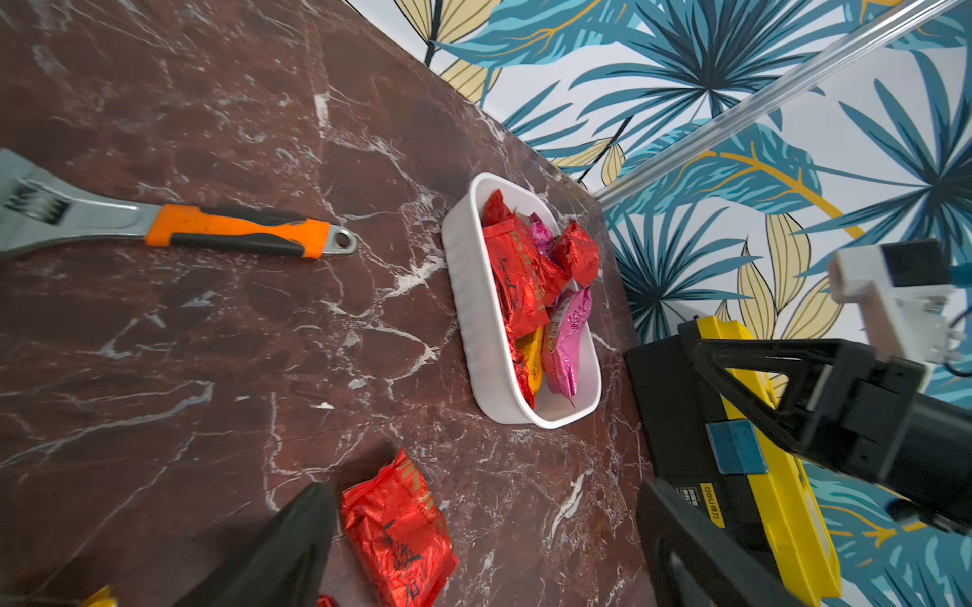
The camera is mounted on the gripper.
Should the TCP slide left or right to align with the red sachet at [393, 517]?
Left
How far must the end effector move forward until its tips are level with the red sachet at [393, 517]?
About 0.078 metres
